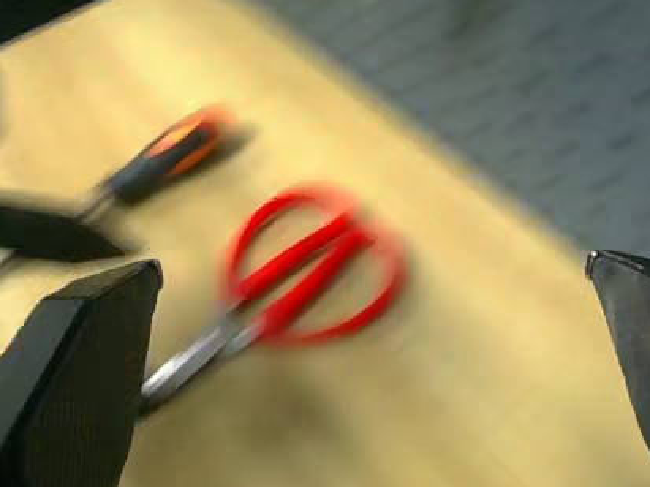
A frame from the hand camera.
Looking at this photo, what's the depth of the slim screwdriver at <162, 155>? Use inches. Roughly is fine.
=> 14 inches
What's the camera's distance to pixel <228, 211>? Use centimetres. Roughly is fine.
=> 36 centimetres
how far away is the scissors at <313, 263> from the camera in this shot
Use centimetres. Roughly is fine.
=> 33 centimetres
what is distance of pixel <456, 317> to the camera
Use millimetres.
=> 306 millimetres
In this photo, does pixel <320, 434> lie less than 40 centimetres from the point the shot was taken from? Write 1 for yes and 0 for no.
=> 1
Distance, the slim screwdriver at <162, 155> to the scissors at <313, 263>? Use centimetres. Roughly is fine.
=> 11 centimetres
